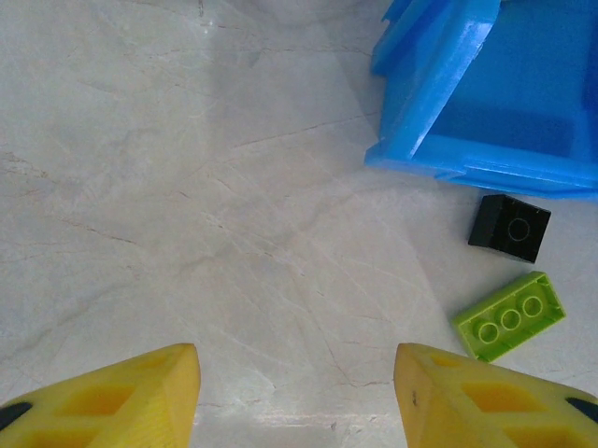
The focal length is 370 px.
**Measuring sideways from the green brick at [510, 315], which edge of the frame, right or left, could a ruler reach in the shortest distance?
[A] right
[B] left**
A

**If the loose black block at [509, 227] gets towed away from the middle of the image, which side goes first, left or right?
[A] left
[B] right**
B

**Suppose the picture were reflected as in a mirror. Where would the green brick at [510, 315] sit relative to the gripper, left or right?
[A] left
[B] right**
A

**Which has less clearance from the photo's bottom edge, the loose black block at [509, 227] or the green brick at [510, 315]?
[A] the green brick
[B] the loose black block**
A

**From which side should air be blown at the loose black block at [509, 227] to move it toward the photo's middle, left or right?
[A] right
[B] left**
A

